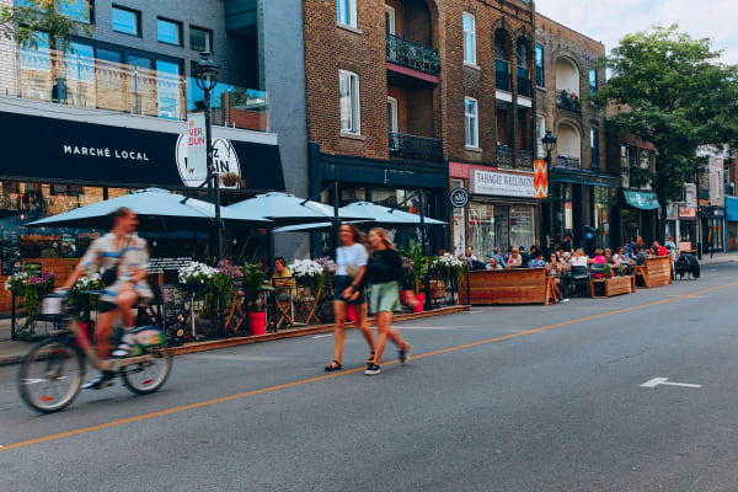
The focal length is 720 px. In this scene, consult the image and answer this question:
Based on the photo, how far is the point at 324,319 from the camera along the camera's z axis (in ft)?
50.1

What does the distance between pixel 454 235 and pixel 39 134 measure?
1628cm

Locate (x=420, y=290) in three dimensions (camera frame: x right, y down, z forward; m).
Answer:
(1.23, 1.09, 17.41)

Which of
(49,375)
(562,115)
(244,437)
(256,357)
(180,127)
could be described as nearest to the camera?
(244,437)

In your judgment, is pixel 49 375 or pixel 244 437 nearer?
pixel 244 437

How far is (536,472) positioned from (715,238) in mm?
58803

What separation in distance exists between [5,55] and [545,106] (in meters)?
25.6

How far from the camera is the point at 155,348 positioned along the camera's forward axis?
7.55 metres

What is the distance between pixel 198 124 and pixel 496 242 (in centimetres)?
1853

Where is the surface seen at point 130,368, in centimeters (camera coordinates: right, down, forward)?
(-242, 124, 731)

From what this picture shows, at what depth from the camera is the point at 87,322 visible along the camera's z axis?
11.4m

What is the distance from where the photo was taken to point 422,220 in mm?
18297

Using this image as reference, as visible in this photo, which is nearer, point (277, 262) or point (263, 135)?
point (277, 262)

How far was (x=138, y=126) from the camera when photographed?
17.3 meters

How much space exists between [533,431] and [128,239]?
443 centimetres

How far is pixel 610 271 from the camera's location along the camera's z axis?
20984mm

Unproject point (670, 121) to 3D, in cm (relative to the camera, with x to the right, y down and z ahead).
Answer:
(1510, -624, 3600)

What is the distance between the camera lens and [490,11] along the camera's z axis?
30828 mm

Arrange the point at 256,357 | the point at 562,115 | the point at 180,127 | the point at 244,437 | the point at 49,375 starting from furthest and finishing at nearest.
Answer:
the point at 562,115
the point at 180,127
the point at 256,357
the point at 49,375
the point at 244,437

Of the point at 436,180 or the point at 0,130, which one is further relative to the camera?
the point at 436,180

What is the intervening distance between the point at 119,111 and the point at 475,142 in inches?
644

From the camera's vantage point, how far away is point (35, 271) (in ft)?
42.0

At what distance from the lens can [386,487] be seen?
4414 millimetres
